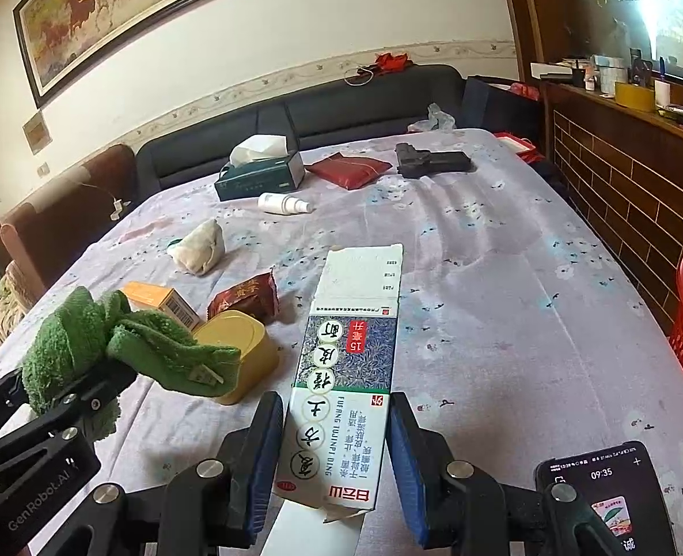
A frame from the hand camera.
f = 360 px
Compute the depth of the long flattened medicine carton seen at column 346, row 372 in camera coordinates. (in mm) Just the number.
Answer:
115
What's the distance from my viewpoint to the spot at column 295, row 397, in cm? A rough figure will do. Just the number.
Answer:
11
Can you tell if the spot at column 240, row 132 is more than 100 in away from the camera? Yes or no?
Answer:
no
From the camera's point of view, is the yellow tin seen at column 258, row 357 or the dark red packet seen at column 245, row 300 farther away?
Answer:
dark red packet
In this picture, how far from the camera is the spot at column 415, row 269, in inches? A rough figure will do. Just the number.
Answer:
13
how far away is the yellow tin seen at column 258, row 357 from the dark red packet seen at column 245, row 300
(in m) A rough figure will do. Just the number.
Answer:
0.07
